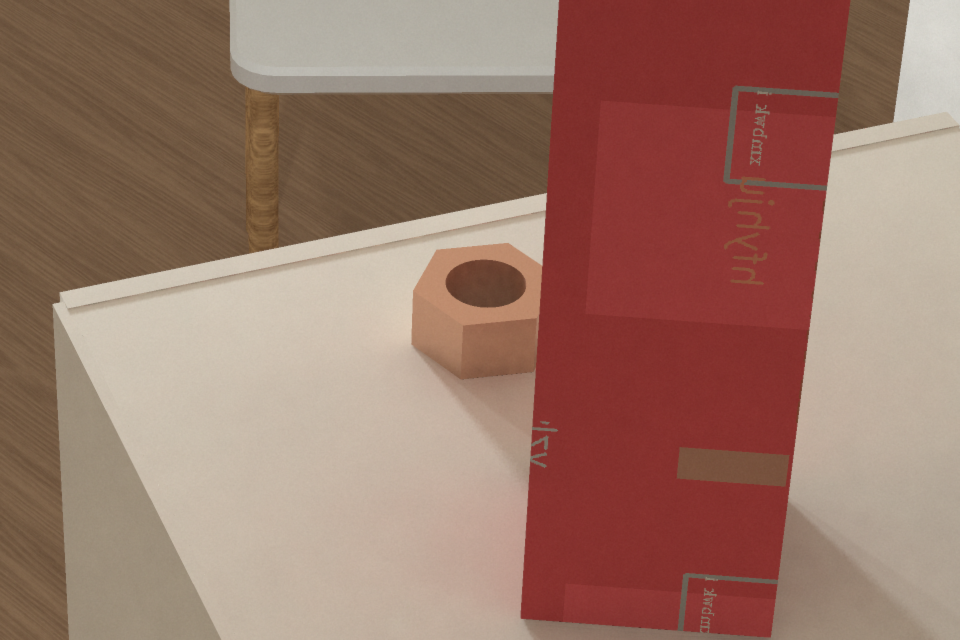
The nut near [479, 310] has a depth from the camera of 97 cm.
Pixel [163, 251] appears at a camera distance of 351 cm.
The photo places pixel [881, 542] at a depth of 92 cm.
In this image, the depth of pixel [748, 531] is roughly 87 cm.
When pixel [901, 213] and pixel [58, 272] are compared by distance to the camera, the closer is pixel [901, 213].
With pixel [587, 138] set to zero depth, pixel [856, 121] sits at 297 cm.
